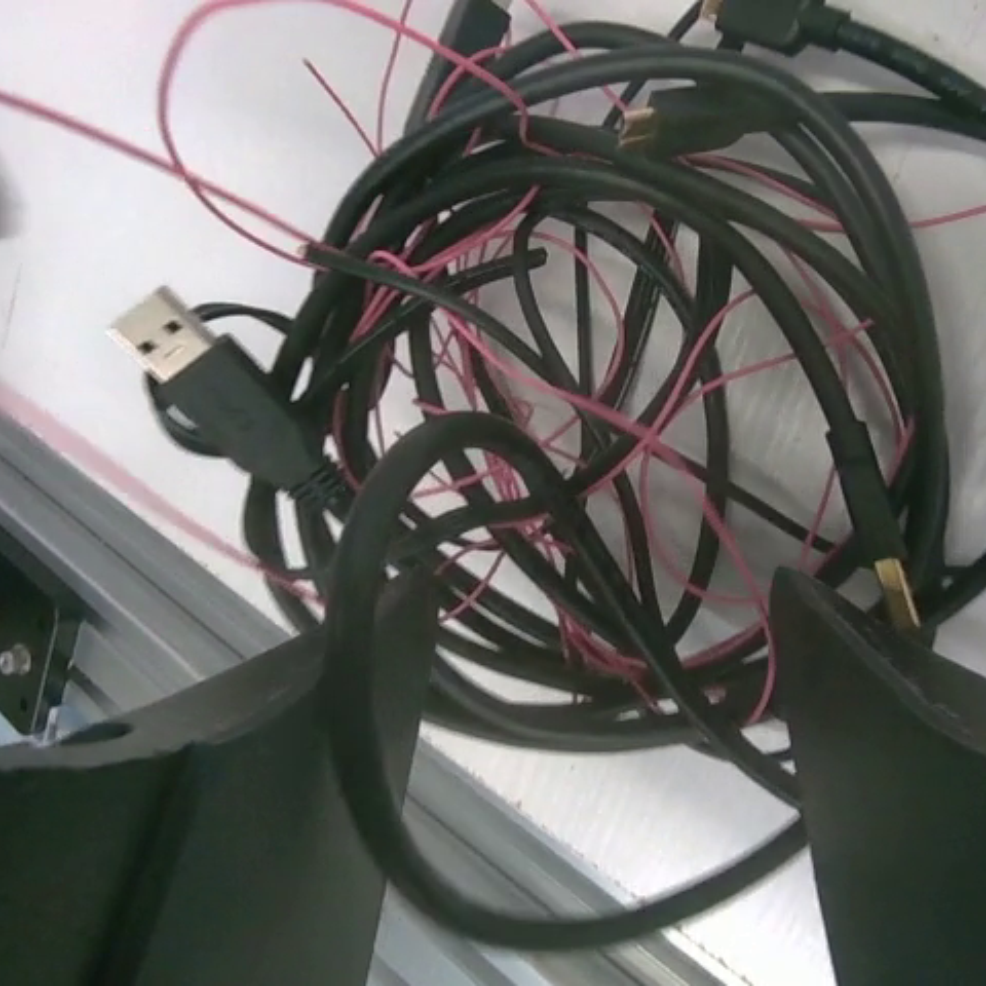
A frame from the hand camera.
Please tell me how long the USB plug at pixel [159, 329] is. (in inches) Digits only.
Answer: 2.1
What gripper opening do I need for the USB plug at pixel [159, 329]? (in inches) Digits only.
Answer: 0.7
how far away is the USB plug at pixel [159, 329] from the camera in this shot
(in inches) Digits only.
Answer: 6.0
